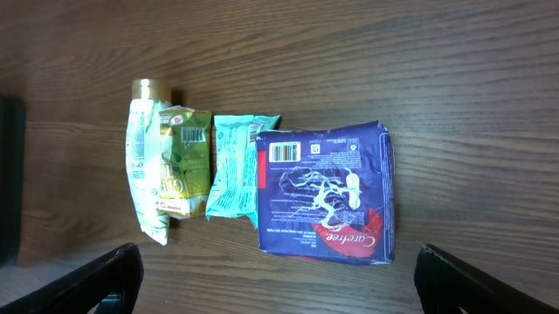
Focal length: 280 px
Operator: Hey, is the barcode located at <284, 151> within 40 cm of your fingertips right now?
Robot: Yes
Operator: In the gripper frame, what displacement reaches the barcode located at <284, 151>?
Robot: Right: 0.6 cm; down: 3.9 cm; forward: 18.0 cm
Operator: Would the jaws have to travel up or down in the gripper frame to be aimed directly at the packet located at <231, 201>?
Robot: Down
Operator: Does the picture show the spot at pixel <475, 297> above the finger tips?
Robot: No
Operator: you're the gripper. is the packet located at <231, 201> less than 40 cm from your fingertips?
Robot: Yes
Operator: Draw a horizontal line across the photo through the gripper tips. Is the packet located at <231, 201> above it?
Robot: Yes
